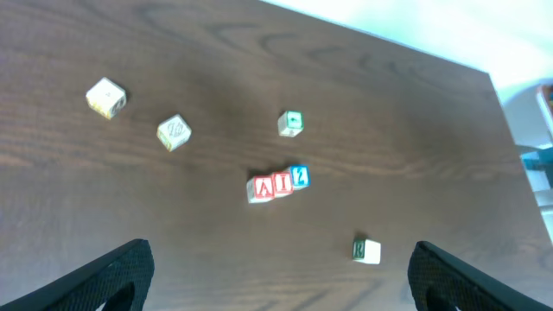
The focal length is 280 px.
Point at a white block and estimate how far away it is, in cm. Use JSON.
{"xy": [290, 120], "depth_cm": 44.6}
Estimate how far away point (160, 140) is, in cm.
37.8
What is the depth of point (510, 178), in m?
0.745
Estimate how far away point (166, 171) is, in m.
0.369
